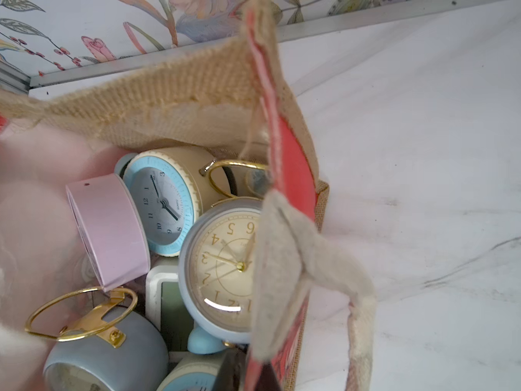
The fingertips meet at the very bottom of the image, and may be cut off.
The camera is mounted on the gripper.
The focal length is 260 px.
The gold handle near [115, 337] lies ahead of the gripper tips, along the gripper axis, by 0.072 m.
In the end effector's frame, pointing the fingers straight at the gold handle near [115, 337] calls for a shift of 0.097 m to the left and 0.070 m down.
